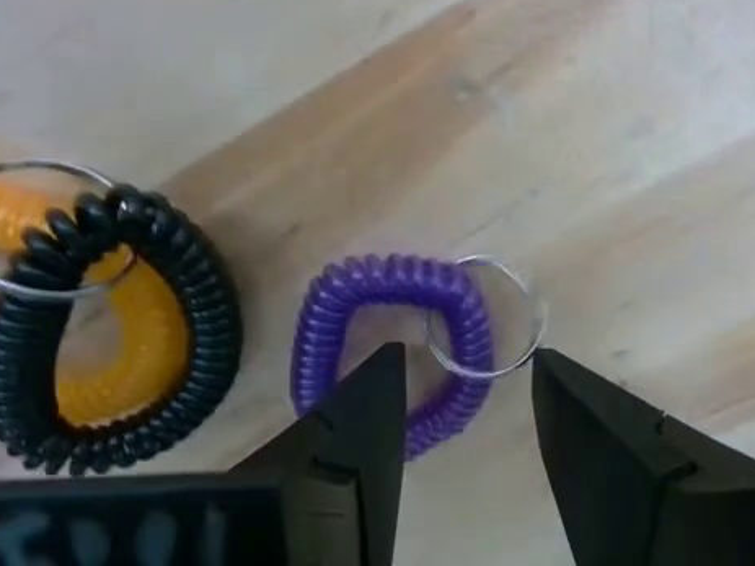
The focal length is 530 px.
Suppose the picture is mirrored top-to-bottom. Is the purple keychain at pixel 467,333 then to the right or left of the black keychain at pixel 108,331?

right

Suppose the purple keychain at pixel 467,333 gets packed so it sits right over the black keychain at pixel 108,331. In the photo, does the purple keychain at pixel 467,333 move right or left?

left

